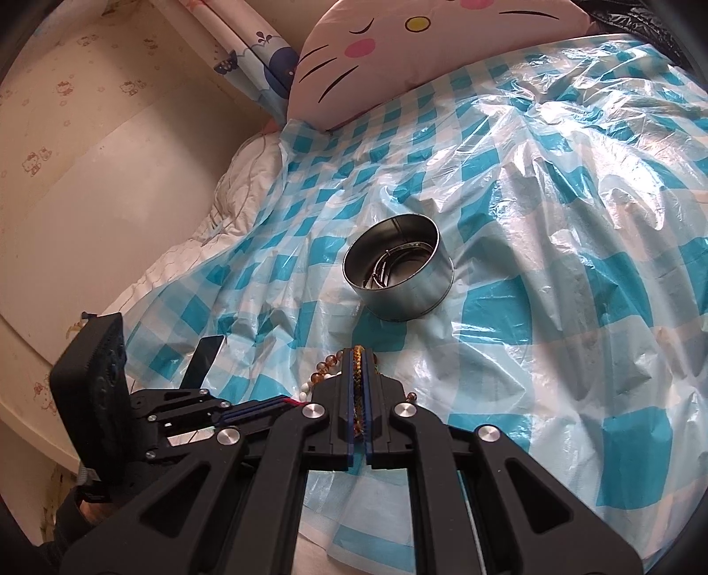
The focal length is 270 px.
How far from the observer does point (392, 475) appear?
0.471ft

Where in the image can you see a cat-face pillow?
(421, 44)

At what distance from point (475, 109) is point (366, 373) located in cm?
49.5

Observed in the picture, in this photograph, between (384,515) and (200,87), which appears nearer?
(384,515)

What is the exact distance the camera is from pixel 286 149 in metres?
0.742

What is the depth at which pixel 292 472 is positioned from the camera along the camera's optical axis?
0.054 m

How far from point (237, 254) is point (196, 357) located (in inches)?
9.92

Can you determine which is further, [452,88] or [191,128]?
[191,128]

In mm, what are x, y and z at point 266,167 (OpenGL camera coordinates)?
(-265, 372, -760)

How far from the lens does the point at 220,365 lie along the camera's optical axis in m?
0.377

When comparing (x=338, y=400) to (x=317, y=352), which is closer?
(x=338, y=400)

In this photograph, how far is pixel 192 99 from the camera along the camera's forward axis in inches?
33.77

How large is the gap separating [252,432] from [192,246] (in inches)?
31.13

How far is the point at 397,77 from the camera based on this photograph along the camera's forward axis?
2.053 feet

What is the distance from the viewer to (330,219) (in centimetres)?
44.1

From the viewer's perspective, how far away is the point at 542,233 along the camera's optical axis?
0.171 metres

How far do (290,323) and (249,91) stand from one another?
3.056 feet

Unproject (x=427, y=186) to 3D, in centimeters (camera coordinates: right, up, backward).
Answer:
(10.1, 13.6, -33.8)
